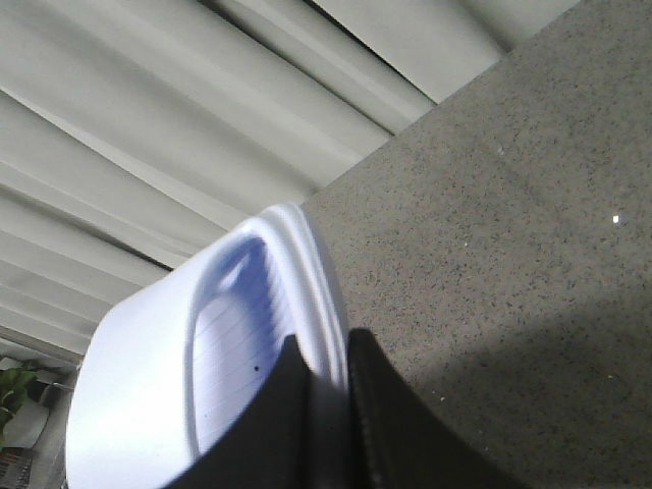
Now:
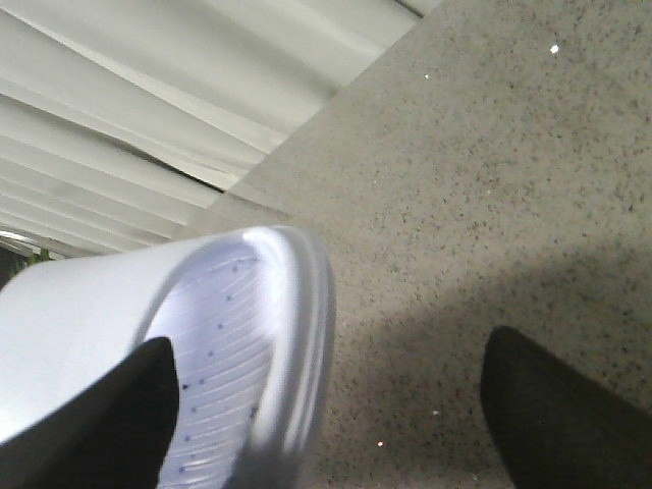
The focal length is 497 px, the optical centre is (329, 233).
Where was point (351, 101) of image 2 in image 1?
[335, 194]
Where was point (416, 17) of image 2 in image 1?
[389, 135]
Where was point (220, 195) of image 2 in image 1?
hidden
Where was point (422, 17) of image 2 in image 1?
[394, 135]
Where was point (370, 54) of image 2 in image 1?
[351, 160]
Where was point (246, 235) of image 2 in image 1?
moved
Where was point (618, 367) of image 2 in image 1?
[574, 336]
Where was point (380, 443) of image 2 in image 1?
hidden
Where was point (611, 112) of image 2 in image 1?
[546, 190]
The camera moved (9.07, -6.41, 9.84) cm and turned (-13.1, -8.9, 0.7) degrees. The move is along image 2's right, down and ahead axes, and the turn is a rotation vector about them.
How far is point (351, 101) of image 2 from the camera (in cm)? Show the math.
In image 1: (335, 194)
Lens distortion: small
Corrected for the turn = (335, 194) rotated by (13.1, 8.9, -0.7) degrees = (414, 73)
Parallax in x = 414 - 351 = 63 px
Pixels from centre = 414 - 329 = 85 px
Depth = (focal length · move right - pixels from centre · move ahead) / parallax = (497 · 9.07 - 85 · 9.84) / 63 = (4507.79 - 836.4) / 63 = 3671.39 / 63 = 58.3 cm
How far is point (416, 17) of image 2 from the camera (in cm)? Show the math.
In image 1: (389, 135)
Lens distortion: small
Corrected for the turn = (389, 135) rotated by (13.1, 8.9, -0.7) degrees = (476, 2)
Parallax in x = 476 - 416 = 60 px
Pixels from centre = 476 - 329 = 147 px
Depth = (focal length · move right - pixels from centre · move ahead) / parallax = (497 · 9.07 - 147 · 9.84) / 60 = (4507.79 - 1446.48) / 60 = 3061.31 / 60 = 51.0 cm
